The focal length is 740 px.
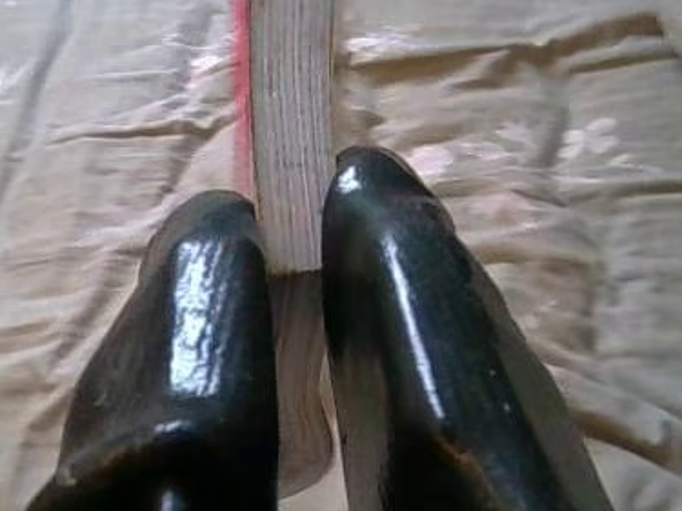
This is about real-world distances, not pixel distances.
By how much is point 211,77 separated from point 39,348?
0.285 metres

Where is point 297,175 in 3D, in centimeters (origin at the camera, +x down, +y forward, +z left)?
(-0.9, 8.6, 0.5)

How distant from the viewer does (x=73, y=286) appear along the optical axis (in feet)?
1.628

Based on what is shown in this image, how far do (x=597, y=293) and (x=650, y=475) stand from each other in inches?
4.85

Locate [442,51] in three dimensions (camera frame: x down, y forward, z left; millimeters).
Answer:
(-168, 632, -82)

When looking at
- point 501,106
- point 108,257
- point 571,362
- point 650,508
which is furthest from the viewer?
point 501,106

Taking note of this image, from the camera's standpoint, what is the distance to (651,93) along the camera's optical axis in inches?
22.95

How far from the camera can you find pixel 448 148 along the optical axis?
0.565m

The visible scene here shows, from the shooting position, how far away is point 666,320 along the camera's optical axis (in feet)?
1.501

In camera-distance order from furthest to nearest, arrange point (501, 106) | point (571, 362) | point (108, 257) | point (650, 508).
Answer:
point (501, 106) > point (108, 257) > point (571, 362) > point (650, 508)

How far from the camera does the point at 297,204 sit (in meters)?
0.086

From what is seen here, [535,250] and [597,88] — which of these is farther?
[597,88]

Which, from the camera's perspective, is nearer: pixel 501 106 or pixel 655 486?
pixel 655 486

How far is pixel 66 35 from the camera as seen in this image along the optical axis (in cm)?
68.9

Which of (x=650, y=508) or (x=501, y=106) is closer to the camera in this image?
(x=650, y=508)

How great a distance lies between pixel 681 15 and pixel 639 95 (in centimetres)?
6.1

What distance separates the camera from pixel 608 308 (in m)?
0.468

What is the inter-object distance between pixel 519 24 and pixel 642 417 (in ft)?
1.202

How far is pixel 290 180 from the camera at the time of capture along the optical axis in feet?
0.281

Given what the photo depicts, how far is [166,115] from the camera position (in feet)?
1.992

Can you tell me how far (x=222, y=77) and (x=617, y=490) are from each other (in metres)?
0.441

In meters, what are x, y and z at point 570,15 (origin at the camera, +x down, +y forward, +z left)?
(-0.200, 0.645, -0.189)

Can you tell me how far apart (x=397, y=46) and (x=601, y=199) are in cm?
22.3
